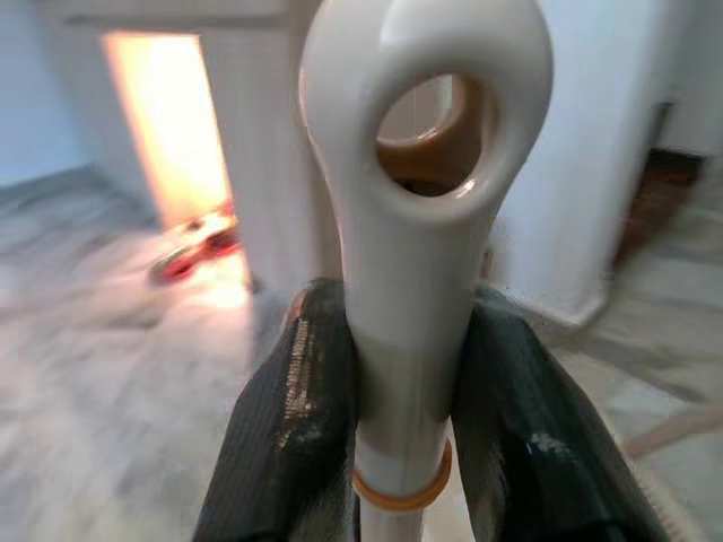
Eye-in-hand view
Tell which is farther away: the spot at 134,475 or the spot at 455,146.
the spot at 134,475
Which is further off, the spot at 385,403 or the white broom grip at 424,227?
the spot at 385,403
What is the true 3D distance from the spot at 372,332 to the white broom grip at 424,227?
approx. 2.1 cm
How far is the spot at 372,332 from where the picture was taken?
approx. 7.3 cm
